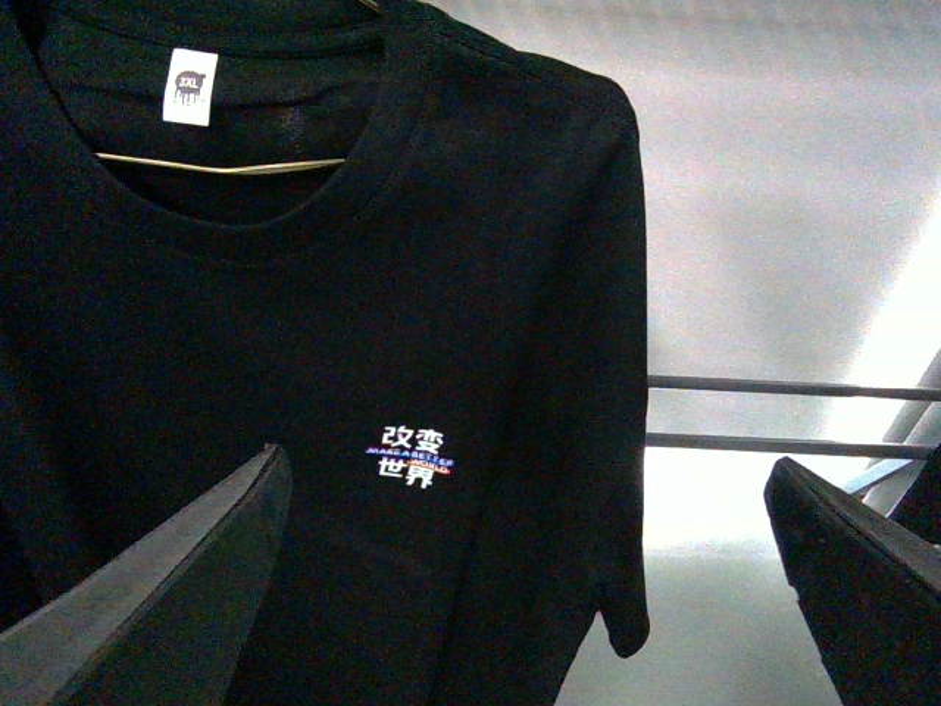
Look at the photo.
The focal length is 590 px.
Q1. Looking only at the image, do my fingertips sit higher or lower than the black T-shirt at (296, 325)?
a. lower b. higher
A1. a. lower

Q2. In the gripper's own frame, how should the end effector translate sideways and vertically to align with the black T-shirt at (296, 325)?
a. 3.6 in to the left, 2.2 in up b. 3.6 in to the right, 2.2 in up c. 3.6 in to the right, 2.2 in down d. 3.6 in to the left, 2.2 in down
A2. d. 3.6 in to the left, 2.2 in down

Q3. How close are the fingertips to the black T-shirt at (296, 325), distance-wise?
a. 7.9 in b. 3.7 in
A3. a. 7.9 in

